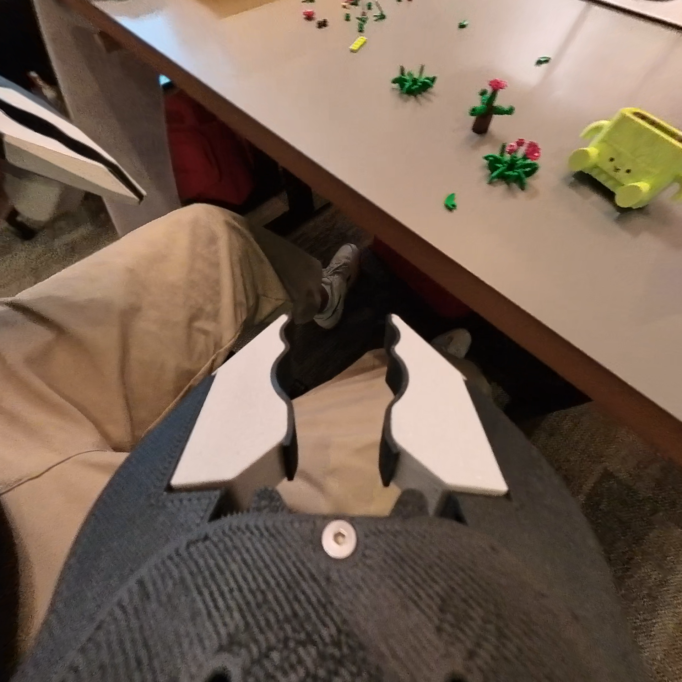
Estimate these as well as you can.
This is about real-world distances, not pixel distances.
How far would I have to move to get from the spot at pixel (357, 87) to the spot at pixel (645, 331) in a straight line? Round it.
35 centimetres
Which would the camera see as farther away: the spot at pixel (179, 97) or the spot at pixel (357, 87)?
The spot at pixel (179, 97)
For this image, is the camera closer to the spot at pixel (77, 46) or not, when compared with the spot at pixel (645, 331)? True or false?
False
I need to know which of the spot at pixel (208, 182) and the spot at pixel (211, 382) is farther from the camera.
The spot at pixel (208, 182)
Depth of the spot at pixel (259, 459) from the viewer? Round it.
7 centimetres
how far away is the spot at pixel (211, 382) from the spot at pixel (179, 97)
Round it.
123 centimetres
